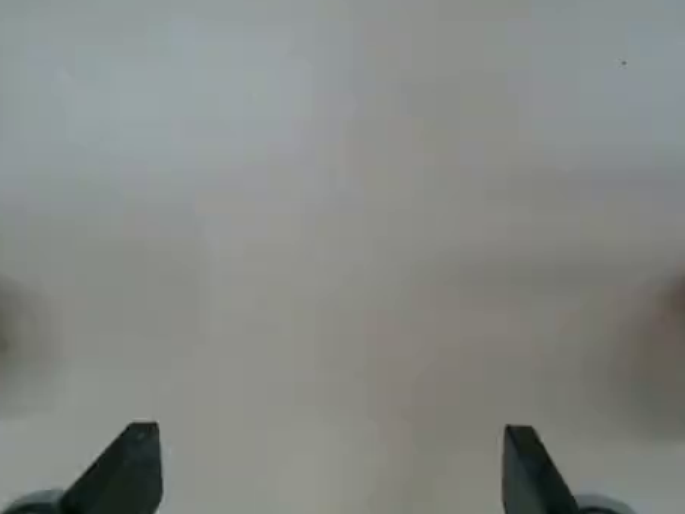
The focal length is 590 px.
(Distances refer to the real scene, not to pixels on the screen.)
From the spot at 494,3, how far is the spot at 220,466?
58.3 centimetres.
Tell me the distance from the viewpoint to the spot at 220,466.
68.2 centimetres.
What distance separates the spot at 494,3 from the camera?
55.8 centimetres.
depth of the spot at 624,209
59.0 centimetres.
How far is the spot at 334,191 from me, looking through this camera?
60.7 centimetres.
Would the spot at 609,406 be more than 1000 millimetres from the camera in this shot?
No.
